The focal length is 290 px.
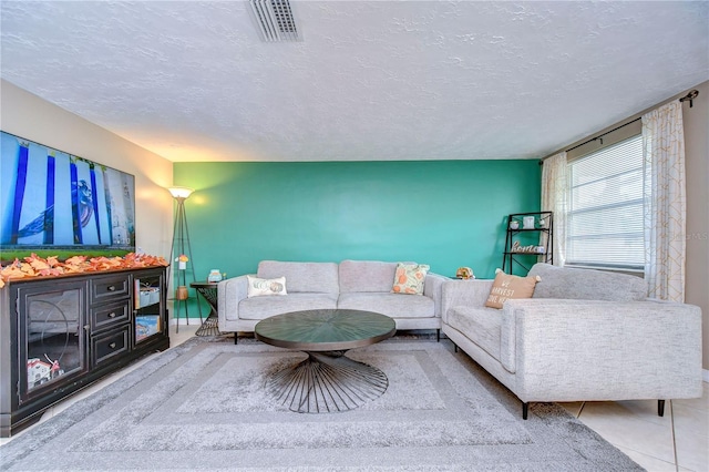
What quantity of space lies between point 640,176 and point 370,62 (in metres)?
2.79

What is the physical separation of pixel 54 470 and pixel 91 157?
100.0 inches

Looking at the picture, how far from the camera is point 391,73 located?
198 centimetres

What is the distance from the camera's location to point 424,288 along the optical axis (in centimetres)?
336

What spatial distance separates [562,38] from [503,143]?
185cm

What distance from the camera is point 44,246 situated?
7.35ft

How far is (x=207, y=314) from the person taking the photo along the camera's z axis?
3967 mm

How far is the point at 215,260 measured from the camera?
4035 mm

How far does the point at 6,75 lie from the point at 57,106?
0.44m

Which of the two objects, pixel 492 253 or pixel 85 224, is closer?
pixel 85 224

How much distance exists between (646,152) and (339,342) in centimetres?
315

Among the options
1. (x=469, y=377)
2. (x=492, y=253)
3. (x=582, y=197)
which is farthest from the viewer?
(x=492, y=253)

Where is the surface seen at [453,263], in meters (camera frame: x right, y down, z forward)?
(1.41, 0.39, 4.10)

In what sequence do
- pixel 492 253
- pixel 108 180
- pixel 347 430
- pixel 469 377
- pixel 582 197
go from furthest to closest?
1. pixel 492 253
2. pixel 582 197
3. pixel 108 180
4. pixel 469 377
5. pixel 347 430

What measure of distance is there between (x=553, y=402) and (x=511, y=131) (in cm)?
249

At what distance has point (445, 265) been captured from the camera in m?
4.11

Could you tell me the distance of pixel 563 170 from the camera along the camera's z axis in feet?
11.8

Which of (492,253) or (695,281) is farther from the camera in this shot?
(492,253)

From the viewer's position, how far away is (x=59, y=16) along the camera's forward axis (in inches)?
58.1

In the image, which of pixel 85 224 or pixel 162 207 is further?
pixel 162 207

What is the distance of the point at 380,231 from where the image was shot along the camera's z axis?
13.4 ft

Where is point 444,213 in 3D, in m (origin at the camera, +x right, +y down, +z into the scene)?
(1.28, -0.32, 4.10)

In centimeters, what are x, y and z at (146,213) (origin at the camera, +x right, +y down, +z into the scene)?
(-251, -27, 349)
